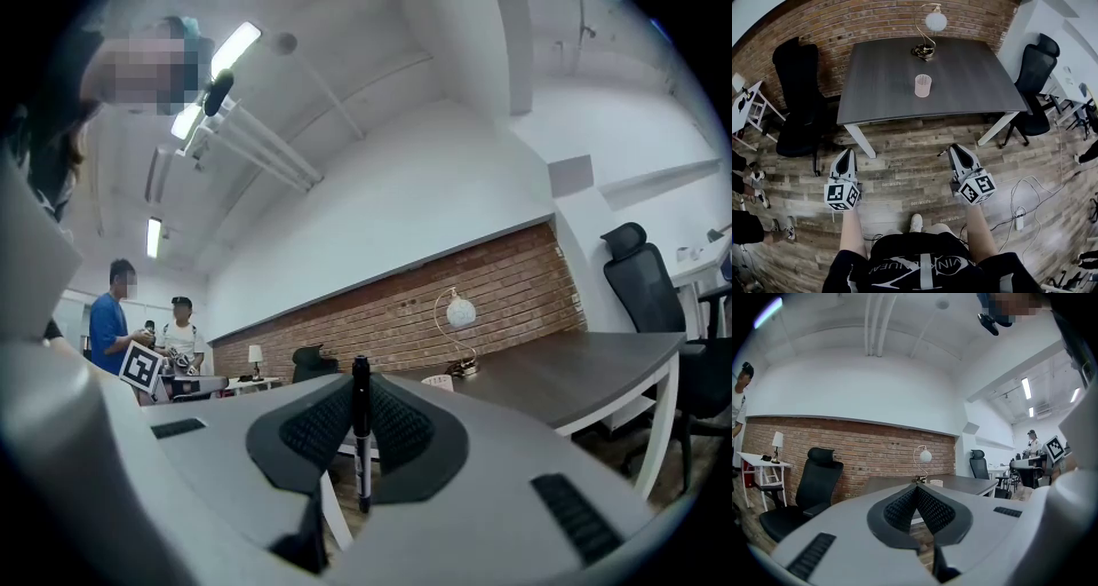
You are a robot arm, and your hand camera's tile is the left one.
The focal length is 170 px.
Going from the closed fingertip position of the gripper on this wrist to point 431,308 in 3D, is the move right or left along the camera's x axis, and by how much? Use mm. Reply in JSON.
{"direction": "right", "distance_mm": 440}

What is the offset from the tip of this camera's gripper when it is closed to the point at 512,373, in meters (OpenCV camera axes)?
(0.540, 0.253, 0.379)

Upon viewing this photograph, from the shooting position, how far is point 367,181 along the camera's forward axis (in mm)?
1414

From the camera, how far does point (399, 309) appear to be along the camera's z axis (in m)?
1.21

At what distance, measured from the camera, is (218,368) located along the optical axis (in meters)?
2.73

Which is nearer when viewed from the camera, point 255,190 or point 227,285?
point 255,190

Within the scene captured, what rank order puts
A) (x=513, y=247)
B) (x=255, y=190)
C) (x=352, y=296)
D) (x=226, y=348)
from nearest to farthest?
(x=513, y=247) → (x=352, y=296) → (x=255, y=190) → (x=226, y=348)

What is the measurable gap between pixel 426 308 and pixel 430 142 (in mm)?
1392

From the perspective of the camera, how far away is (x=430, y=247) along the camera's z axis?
1.04 metres

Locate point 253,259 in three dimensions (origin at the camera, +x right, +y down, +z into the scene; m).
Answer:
(-1.635, -0.448, 2.217)

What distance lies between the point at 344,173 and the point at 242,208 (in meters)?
1.81

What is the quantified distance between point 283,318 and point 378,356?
1.18 m

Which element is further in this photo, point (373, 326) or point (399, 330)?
point (373, 326)

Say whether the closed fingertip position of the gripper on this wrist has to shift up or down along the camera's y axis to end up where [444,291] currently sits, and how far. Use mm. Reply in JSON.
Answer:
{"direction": "up", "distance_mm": 46}

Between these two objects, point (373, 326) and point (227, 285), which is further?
point (227, 285)

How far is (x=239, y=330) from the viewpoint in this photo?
2.19 m

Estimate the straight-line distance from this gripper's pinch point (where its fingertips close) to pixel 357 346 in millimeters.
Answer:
1269

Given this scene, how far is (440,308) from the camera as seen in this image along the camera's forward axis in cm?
107.0

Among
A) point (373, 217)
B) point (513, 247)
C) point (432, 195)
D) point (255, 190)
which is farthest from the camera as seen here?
point (255, 190)

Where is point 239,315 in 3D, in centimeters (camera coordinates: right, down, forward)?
(-185.0, 36.7, 217.6)

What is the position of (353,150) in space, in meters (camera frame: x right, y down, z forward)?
(-0.139, -1.560, 1.615)

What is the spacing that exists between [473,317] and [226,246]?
4078 millimetres

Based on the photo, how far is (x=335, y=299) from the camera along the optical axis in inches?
59.23

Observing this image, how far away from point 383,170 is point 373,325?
1324 millimetres

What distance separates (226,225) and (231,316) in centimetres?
155.2

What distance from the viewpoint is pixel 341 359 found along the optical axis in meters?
1.36

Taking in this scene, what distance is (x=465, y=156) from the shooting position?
99.5 cm
